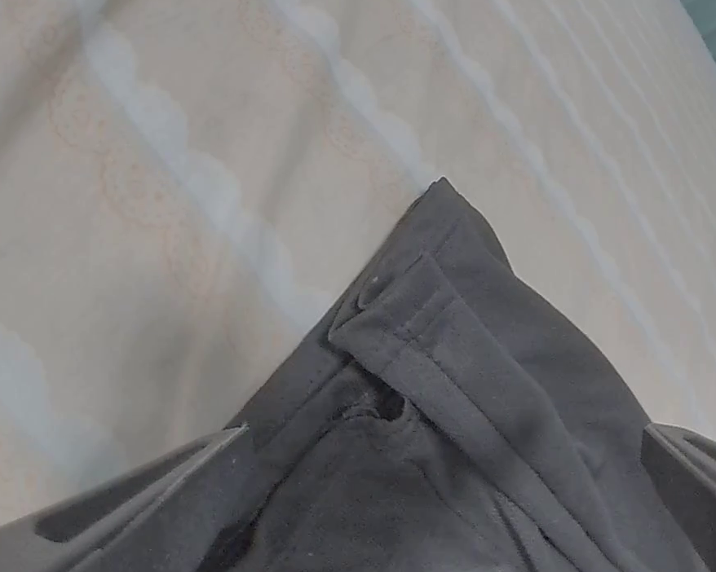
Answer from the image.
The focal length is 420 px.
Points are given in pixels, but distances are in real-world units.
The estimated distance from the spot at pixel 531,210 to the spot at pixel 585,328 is 2.8 in.
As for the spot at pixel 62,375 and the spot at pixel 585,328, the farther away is the spot at pixel 585,328.
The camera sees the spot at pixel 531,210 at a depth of 8.0 in.
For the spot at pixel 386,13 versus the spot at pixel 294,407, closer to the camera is the spot at pixel 294,407.
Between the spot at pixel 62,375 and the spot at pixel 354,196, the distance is 4.2 in.
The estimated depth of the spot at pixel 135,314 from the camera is 4.5 in.
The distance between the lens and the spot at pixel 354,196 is 6.1 in.
